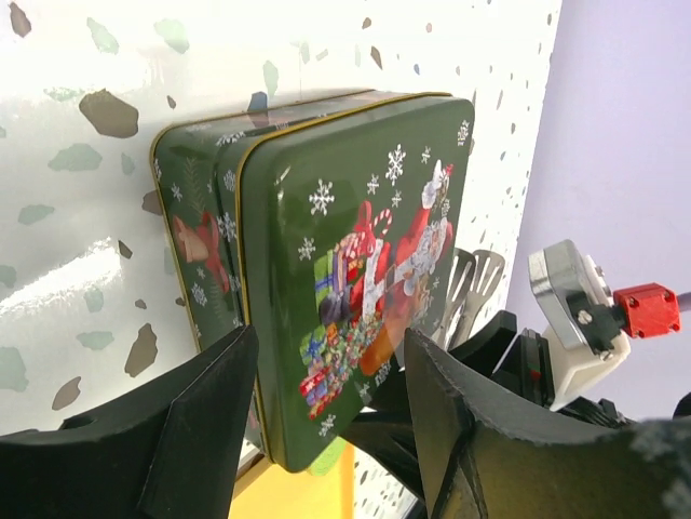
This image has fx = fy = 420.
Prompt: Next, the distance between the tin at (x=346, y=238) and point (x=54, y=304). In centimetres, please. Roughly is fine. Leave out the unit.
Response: 11

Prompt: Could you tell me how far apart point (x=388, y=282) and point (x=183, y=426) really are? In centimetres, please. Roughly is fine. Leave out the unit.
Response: 15

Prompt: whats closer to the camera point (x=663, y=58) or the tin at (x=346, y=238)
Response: tin at (x=346, y=238)

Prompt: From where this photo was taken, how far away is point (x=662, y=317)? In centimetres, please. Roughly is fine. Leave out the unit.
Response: 17

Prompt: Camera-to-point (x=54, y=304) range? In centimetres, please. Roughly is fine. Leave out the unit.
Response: 16

